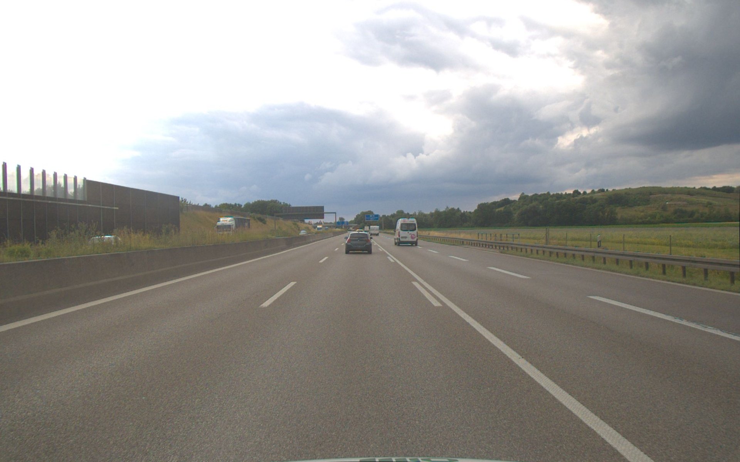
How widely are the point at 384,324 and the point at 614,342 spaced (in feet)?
11.8

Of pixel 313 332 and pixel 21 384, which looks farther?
pixel 313 332

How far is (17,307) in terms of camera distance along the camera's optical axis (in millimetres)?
11317

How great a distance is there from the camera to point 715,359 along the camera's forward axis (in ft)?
24.5

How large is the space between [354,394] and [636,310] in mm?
8127

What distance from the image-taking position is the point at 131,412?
17.7ft

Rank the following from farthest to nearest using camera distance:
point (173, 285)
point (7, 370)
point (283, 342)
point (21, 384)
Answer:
point (173, 285) → point (283, 342) → point (7, 370) → point (21, 384)

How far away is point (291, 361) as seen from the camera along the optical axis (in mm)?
7435

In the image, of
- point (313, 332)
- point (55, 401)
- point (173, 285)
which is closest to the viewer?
point (55, 401)

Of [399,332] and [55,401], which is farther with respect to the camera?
[399,332]

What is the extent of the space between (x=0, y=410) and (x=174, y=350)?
2.80 meters

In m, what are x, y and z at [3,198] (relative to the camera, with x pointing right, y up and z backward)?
(-28.14, 2.04, -47.04)

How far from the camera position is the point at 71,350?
26.7ft

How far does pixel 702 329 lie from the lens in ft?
31.9

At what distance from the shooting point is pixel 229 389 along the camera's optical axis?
6.07m

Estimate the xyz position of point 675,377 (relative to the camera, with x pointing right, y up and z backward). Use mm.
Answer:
(3183, -1525, -6625)

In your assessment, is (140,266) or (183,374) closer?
(183,374)

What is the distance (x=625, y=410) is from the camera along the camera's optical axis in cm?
532

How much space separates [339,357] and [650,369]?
3.60m

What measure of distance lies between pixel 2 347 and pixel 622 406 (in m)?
7.77

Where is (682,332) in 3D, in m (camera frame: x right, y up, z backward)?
(4.73, -1.54, -9.60)

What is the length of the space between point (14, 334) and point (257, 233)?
3090cm

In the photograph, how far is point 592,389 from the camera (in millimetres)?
6093
